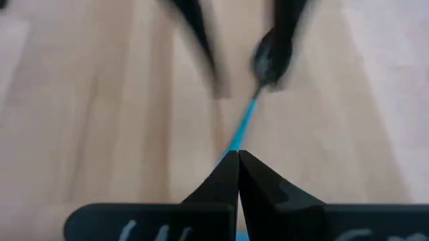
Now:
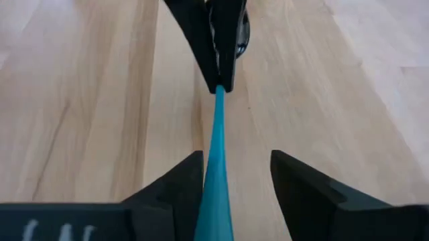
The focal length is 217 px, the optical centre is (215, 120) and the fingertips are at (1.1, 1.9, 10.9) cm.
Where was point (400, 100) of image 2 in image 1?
[390, 98]
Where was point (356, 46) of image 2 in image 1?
[358, 42]
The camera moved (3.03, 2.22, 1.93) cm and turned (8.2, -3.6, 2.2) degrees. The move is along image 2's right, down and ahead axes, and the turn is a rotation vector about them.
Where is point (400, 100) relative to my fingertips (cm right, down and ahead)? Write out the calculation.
In image 1: (390, 98)
Lens distortion: small
Without the rotation = (390, 98) rotated by (-8.2, 3.6, -2.2) degrees = (412, 121)
Parallax in y = 121 - 100 = 21 px
Pixels from centre = 121 - 120 = 1 px
Depth = (focal length * move down - pixels from centre * move ahead) / parallax = (217 * 2.22 - 1 * 1.93) / 21 = (481.74 - 1.93) / 21 = 479.81 / 21 = 22.8 cm
Right of the camera ≈ 19.6 cm
Down from the camera ≈ -2.2 cm
Offset = (right, down, depth) - fingertips = (19.6, -2.2, 22.8) - (1.1, 1.9, 10.9) = (18.5, -4.1, 11.9) cm
Would the fingertips close on that exact spot? no
